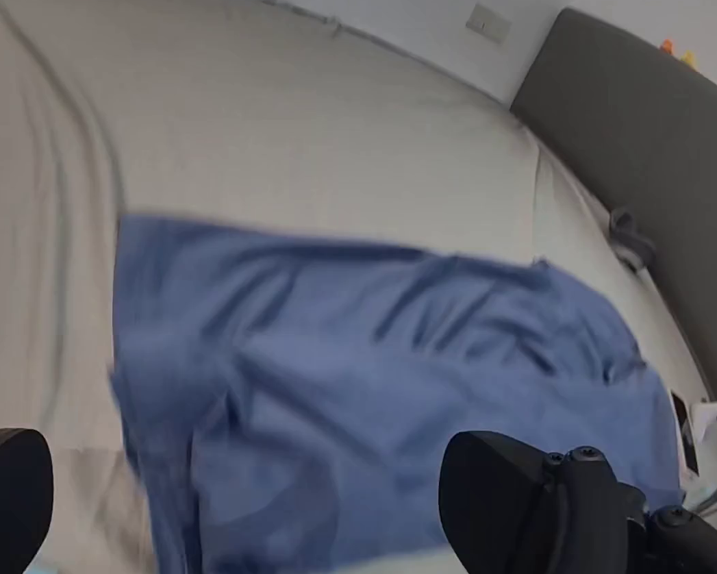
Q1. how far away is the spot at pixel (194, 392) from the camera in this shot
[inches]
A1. 8.2 inches

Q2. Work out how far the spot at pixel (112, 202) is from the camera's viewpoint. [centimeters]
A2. 26.2 centimeters

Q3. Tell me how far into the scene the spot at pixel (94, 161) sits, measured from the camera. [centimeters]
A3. 27.7 centimeters

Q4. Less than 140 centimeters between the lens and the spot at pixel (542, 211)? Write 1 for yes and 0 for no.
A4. 1

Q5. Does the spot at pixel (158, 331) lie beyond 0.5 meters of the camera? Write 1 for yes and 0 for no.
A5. 0

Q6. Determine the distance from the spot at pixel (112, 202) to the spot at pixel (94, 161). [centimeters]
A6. 6.0 centimeters

